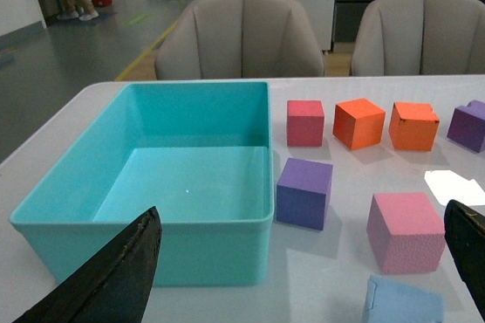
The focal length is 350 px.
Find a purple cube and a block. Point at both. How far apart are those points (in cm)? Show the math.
Purple cube: at (477, 123), depth ≈ 54.8 cm
Block: at (404, 226), depth ≈ 34.5 cm
Offset across the image ≈ 22.7 cm
Depth offset = 54.8 - 34.5 = 20.3 cm
Straight-line distance = sqrt(offset across the image^2 + depth offset^2) = sqrt(22.7^2 + 20.3^2) = 30.5 cm
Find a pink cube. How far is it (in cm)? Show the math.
Location: (305, 114)
Opposite edges: (305, 100), (305, 146)
Span in pixels = 146 - 100 = 46 px
Physical span ≈ 7.7 cm
Depth = focal length * physical span / span in pixels = 350 * 7.7 / 46 = 58.6 cm
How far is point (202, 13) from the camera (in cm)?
103.3
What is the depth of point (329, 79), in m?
0.842
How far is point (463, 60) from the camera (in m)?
0.983
